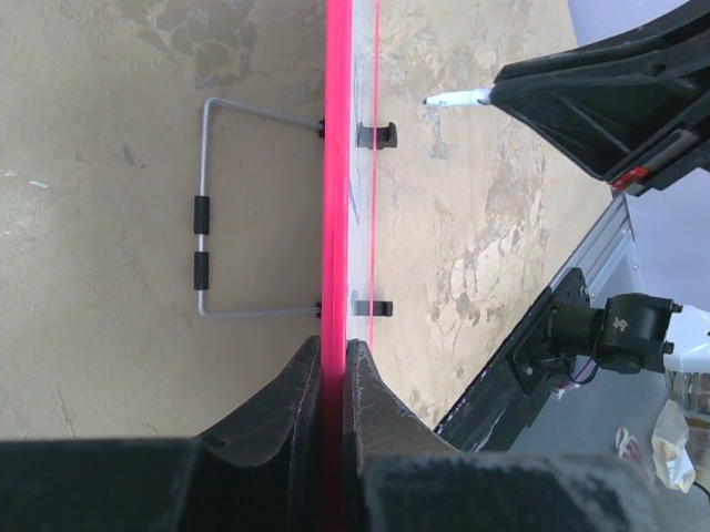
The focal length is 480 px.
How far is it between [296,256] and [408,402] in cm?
19.7

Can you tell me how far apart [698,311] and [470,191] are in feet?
0.897

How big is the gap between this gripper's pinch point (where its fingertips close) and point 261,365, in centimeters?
23.5

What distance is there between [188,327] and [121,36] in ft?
0.628

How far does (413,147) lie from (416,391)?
0.243 metres

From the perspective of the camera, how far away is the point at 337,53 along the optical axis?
4.41 inches

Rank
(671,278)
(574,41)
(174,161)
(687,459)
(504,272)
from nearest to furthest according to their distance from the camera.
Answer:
(174,161) < (504,272) < (574,41) < (671,278) < (687,459)

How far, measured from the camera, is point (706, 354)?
0.470 meters

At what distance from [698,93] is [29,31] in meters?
0.348

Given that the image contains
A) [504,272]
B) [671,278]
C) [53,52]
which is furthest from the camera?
[671,278]

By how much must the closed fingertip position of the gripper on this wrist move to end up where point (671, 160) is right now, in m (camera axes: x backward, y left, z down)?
(-0.090, -0.167, -0.080)

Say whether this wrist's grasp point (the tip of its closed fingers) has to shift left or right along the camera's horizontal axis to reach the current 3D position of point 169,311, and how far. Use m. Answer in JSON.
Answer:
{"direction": "left", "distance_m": 0.119}

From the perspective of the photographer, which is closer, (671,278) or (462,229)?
(462,229)

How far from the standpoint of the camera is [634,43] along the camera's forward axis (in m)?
0.235

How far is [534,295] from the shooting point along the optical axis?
0.616 metres

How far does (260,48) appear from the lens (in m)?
0.359

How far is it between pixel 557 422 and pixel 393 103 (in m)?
0.489

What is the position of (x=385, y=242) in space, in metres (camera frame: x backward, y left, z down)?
(-0.446, -0.029, -0.022)

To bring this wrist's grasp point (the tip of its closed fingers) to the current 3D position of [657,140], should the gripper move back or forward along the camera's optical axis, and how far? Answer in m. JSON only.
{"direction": "forward", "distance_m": 0.087}

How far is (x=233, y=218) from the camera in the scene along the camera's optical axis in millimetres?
350

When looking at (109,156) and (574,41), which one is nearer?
(109,156)

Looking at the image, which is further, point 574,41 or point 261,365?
point 574,41

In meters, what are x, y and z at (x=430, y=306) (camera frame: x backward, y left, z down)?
(-0.489, -0.078, 0.042)

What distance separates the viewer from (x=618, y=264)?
76.8cm

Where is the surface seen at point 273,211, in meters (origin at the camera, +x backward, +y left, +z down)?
(-0.370, 0.063, -0.042)

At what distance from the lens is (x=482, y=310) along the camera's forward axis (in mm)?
546

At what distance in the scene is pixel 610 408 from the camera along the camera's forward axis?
2.497 ft
